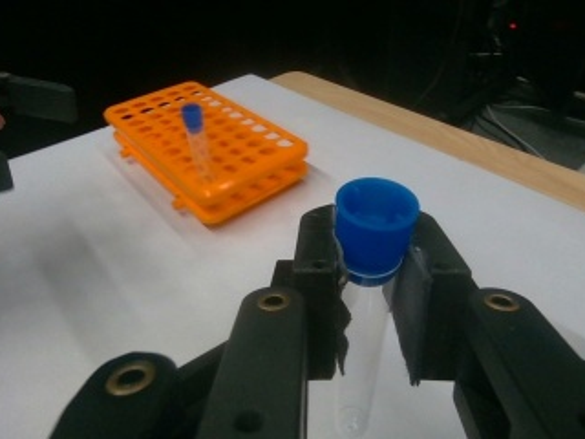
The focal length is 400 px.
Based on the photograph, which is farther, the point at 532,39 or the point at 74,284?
the point at 532,39

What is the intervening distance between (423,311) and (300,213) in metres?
0.314

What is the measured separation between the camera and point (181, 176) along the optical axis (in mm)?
366

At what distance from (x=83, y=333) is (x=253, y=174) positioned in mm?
181

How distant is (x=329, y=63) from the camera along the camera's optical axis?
166.8 cm

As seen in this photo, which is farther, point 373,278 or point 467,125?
point 467,125

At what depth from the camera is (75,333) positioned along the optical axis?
11.96 inches

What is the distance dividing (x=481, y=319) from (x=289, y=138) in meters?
0.355

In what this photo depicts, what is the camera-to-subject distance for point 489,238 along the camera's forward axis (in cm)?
33.5

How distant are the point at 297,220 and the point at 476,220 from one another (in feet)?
0.545

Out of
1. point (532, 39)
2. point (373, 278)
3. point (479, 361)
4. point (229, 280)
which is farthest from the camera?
point (532, 39)

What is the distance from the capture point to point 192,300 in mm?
316

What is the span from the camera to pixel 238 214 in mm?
392

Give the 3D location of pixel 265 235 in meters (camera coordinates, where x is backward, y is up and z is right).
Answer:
(-0.367, -0.014, -0.023)

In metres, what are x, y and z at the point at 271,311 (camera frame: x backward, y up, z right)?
(-0.067, -0.015, -0.003)

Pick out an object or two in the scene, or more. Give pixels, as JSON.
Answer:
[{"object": "blue cap", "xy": [377, 220]}, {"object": "clear test tube", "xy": [364, 321]}]

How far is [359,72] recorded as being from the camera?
1.635 m

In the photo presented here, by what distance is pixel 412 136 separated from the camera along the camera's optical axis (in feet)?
1.686
